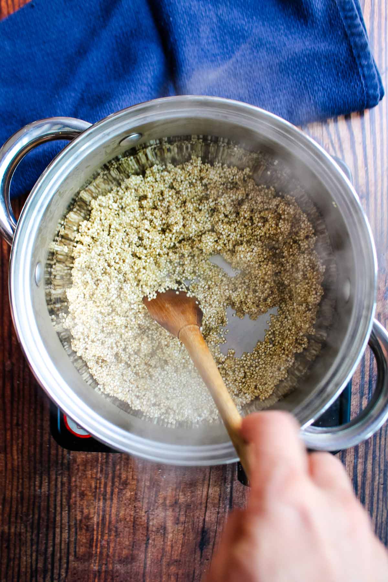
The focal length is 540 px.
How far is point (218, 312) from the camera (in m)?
0.424
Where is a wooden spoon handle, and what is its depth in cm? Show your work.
Pixel: (215, 387)
Edge pixels: (187, 326), (249, 476)
Size in pixels = √((249 - 187)² + (476 - 326)²) = 162 px
True size ≈ 10.6 cm
Distance from the camera = focal length × true size / size in pixels = 540 × 10.6 / 162 = 35.3 cm
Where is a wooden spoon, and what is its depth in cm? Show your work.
Pixel: (199, 352)
Edge pixels: (166, 291), (248, 476)
Size in pixels = √((248 - 166)² + (476 - 291)²) = 202 px
True size ≈ 14.3 cm
Distance from the camera = focal length × true size / size in pixels = 540 × 14.3 / 202 = 38.2 cm
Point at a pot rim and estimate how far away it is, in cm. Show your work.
Pixel: (32, 331)
Edge pixels: (79, 421), (251, 107)
Size in pixels = √((251 - 79)² + (421 - 107)²) = 358 px
True size ≈ 23.3 cm
Distance from the camera = focal length × true size / size in pixels = 540 × 23.3 / 358 = 35.1 cm
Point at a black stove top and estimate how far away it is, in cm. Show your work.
Pixel: (92, 445)
Edge pixels: (52, 436), (348, 415)
Size in pixels = √((348 - 52)² + (436 - 415)²) = 297 px
True size ≈ 22.4 cm
Distance from the camera = focal length × true size / size in pixels = 540 × 22.4 / 297 = 40.7 cm
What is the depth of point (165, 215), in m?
0.410
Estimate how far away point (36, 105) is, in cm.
41.9
